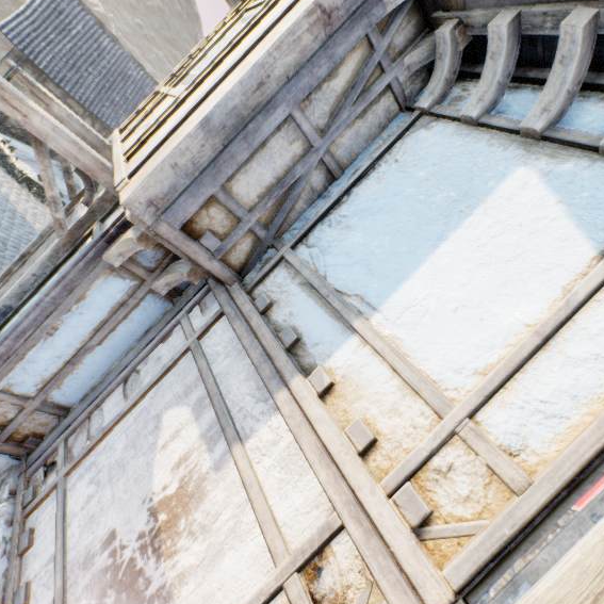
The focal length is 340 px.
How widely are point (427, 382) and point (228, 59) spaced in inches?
134

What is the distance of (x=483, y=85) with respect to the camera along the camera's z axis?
2.49m

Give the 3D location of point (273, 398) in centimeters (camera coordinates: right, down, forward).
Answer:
(-19, 67, 240)

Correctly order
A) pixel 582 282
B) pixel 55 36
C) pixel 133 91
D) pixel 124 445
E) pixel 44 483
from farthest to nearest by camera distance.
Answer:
pixel 133 91
pixel 55 36
pixel 44 483
pixel 124 445
pixel 582 282

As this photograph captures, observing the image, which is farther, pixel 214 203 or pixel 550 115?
pixel 214 203

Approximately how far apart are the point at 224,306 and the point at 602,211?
281 centimetres

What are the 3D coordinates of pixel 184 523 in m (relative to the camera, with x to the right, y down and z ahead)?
(-0.79, 1.49, 2.41)

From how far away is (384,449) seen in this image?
189cm

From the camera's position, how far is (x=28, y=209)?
10.7 meters

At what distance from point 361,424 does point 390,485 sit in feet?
1.09

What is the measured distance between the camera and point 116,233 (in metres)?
3.20

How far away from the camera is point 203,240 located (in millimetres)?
2924

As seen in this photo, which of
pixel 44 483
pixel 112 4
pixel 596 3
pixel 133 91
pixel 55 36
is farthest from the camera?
pixel 112 4

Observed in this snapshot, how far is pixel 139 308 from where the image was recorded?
3.67m

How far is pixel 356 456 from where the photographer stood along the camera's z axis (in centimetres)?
191

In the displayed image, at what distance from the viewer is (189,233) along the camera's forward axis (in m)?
2.89

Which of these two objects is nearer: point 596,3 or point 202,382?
point 596,3

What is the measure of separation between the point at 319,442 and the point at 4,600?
123 inches

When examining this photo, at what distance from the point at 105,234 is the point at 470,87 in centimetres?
347

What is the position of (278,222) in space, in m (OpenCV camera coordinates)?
(-0.21, -0.75, 3.15)

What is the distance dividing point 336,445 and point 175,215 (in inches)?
81.7

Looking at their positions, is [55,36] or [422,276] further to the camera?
[55,36]

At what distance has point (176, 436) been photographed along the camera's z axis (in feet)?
9.30
